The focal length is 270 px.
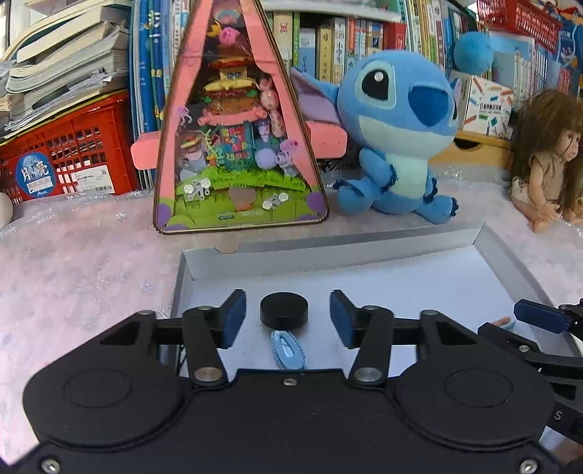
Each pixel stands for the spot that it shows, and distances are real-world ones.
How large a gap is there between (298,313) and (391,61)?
242 mm

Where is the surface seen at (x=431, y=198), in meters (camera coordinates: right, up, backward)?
(0.163, 0.036, -0.282)

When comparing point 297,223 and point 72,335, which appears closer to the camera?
point 72,335

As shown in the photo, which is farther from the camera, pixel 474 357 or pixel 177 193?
pixel 177 193

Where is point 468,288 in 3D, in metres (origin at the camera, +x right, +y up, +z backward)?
(0.167, -0.055, -0.210)

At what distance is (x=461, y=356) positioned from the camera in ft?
0.193

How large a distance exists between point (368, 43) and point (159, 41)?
0.894 feet

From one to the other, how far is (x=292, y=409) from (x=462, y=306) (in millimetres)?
211

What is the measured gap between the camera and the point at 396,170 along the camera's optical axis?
0.264 metres

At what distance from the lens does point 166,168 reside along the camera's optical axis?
0.762ft

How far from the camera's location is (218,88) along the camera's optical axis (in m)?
0.213

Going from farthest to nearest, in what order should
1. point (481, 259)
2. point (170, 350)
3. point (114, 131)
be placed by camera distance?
point (114, 131) > point (481, 259) > point (170, 350)

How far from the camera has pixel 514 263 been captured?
7.88 inches

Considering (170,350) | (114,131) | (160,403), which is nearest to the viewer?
(160,403)

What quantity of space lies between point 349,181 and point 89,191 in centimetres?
35.1

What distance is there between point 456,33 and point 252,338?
1.739 feet

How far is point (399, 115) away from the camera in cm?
22.5

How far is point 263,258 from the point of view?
0.700ft

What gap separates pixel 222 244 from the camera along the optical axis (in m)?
0.261

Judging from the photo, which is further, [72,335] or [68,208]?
[68,208]

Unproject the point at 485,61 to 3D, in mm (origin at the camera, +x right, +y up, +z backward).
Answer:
(310, 265, -282)

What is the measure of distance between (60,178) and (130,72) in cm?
19.1

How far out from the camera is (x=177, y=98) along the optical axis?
192mm
